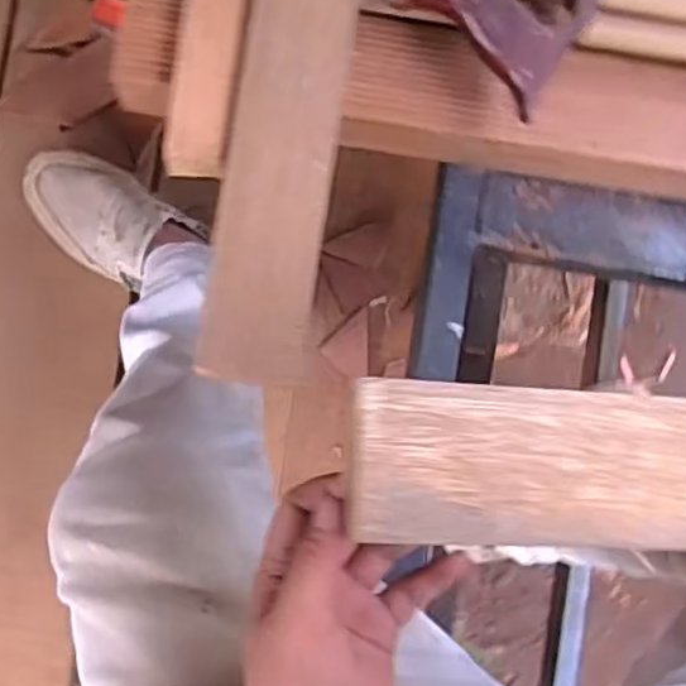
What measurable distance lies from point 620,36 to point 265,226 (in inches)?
10.58

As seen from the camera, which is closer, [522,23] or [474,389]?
[474,389]

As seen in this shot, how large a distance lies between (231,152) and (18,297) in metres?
0.528

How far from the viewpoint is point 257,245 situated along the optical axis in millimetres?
485

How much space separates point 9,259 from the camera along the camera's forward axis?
3.087ft

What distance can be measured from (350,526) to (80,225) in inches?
25.95

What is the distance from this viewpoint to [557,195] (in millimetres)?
591

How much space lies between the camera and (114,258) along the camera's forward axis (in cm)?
89.8

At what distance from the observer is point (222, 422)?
63.5 cm

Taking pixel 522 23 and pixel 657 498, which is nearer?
pixel 657 498

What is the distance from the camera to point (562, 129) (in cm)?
55.2

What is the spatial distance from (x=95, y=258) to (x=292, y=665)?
2.201 feet

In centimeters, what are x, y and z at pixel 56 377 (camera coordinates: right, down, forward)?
(-32.0, 4.5, 91.9)

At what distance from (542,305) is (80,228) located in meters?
1.060

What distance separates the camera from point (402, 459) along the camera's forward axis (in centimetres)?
34.3

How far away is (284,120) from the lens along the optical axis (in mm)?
507

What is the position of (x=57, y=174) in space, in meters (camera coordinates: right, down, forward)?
(-0.299, -0.168, 0.894)

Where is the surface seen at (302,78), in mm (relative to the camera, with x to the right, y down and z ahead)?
(-24, -152, 514)

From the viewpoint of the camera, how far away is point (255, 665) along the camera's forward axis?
0.338 metres

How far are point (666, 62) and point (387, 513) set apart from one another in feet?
1.279
